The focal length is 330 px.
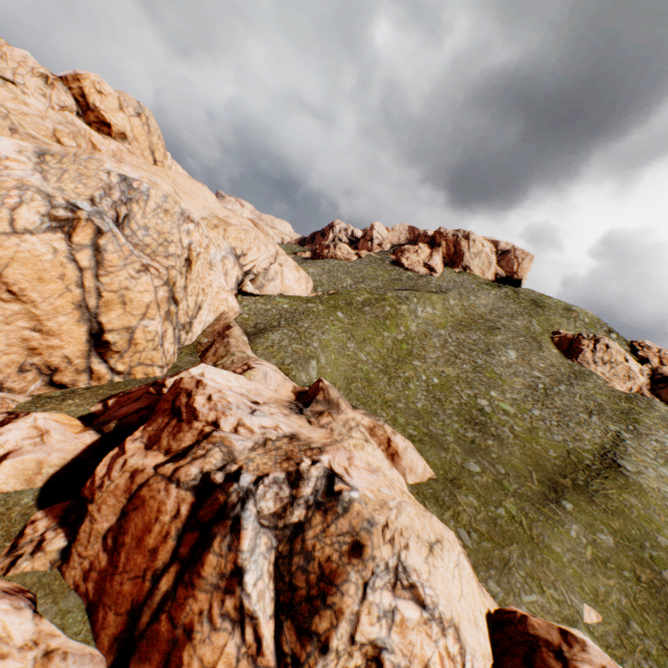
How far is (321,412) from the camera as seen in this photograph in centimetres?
2394

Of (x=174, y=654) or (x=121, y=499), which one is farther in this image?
(x=121, y=499)

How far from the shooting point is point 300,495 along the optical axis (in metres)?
12.7

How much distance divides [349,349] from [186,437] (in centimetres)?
2536

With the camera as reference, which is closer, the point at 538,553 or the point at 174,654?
the point at 174,654

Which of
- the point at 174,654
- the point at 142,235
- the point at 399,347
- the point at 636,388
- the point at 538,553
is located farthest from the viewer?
the point at 636,388

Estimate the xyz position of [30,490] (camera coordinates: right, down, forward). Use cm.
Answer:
(-1392, 716, 1533)

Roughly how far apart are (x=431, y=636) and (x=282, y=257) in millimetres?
44095

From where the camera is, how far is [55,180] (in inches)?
797

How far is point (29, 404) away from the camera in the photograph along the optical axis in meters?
20.2

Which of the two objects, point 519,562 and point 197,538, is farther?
point 519,562

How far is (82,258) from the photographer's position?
2078 centimetres

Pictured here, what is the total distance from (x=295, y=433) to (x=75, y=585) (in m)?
9.58

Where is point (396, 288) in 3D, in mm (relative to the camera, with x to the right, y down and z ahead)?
(12481, -9125, 67125)

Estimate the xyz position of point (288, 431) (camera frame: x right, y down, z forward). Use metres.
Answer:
(-2.24, 4.81, 16.47)

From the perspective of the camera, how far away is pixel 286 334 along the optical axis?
35.6 metres

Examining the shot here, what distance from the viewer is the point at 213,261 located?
36.1 m

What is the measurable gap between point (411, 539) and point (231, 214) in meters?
43.3

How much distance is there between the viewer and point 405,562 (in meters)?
11.3

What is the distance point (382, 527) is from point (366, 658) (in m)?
3.42

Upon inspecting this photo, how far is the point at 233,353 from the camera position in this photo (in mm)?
29500

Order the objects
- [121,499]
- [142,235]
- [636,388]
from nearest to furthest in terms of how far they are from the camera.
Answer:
1. [121,499]
2. [142,235]
3. [636,388]

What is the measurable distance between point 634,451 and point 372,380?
26988mm
